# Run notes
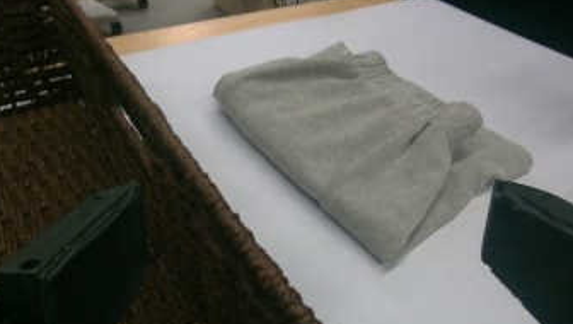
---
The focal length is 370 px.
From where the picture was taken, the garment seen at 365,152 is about 286 mm away.
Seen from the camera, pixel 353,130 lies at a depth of 314 mm.
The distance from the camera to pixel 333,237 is 265 mm.
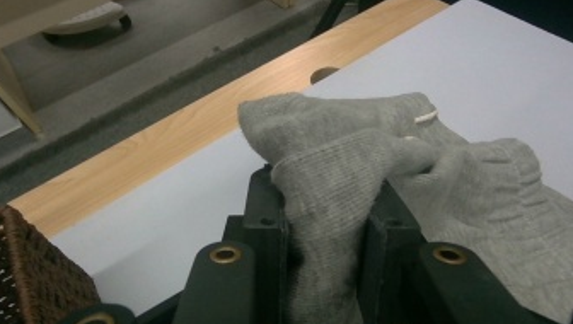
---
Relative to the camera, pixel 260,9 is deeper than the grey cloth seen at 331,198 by 1649 mm.
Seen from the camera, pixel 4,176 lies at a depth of 1282 mm.
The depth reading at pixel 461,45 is 482 mm.
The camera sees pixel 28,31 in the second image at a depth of 1179 mm.
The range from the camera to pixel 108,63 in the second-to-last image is 182 mm.
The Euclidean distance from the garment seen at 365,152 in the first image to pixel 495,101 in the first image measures 235 mm.
